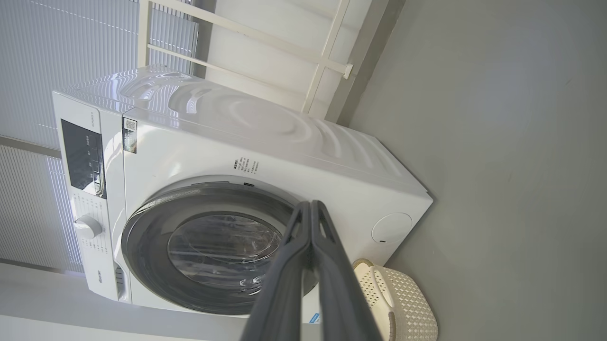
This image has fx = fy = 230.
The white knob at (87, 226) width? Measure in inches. 2.2 in
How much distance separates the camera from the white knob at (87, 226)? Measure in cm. 49.6 cm
